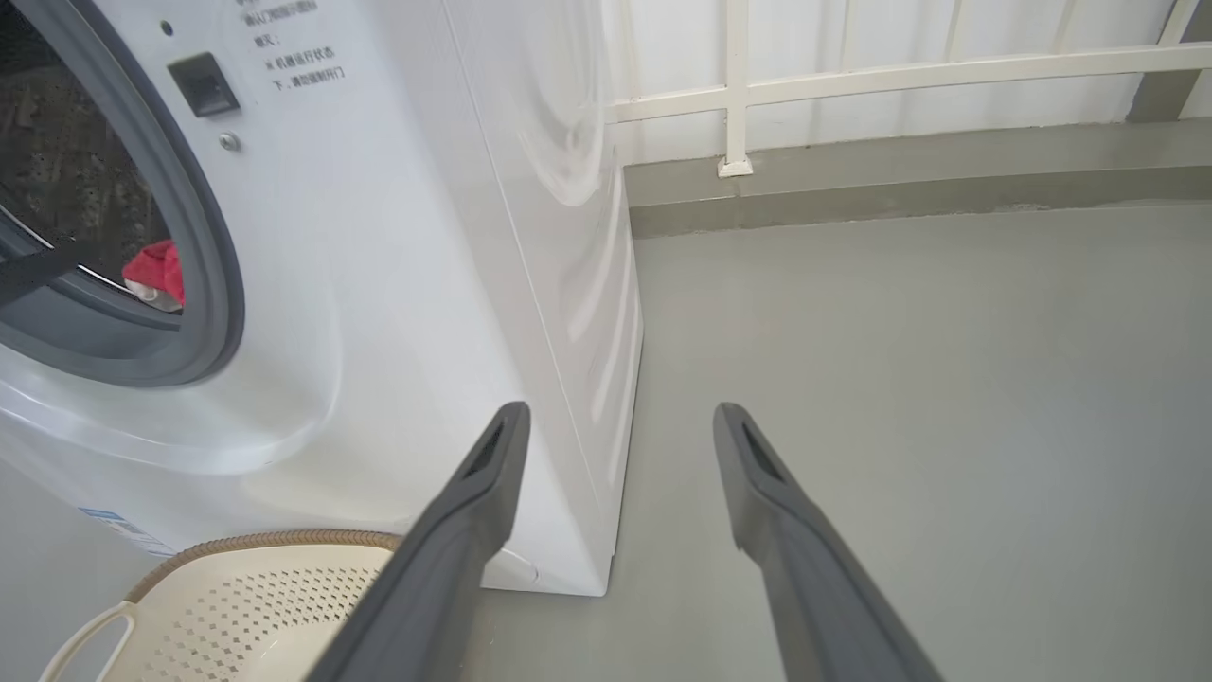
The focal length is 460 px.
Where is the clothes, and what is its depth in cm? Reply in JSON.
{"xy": [156, 270], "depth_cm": 34.0}
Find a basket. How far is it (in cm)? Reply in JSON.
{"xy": [266, 598], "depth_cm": 43.2}
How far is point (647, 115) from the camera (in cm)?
92.2
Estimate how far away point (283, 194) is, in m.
0.200
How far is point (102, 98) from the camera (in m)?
0.179
